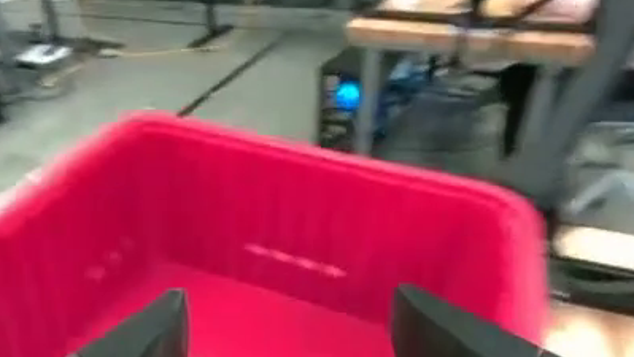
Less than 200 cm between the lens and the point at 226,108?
No.
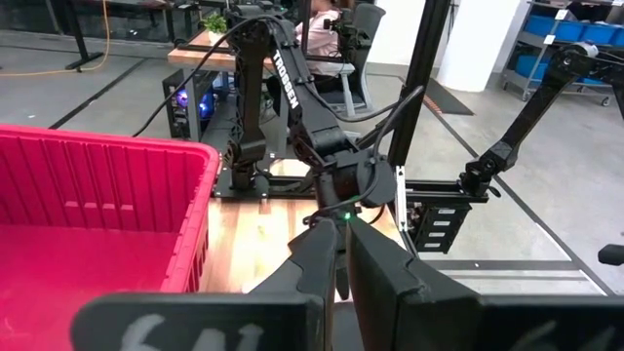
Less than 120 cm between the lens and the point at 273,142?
No.
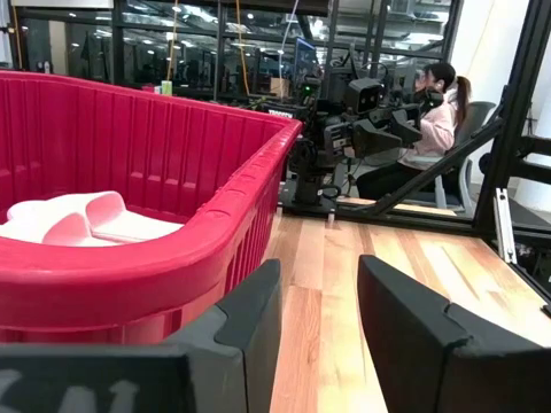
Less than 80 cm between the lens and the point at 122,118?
Yes.
